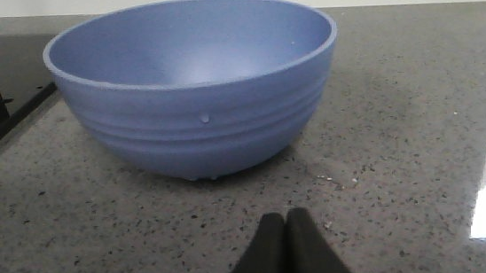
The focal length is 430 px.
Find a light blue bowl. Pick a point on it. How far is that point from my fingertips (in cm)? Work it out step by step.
Where the fingertips would meet: at (289, 242), depth ~ 11.7 cm
Light blue bowl: at (196, 89), depth ~ 17.0 cm
Forward = object depth - fingertip depth = 17.0 - 11.7 = 5.3 cm
Right of the fingertips ~ -3.6 cm
Down from the fingertips ~ -4.6 cm
Straight-line distance = sqrt(forward**2 + right**2 + down**2) = sqrt(5.3**2 + (-3.6)**2 + (-4.6)**2) = 7.9 cm
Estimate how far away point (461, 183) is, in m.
0.23
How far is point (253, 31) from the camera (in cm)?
30.3
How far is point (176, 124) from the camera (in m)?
0.18
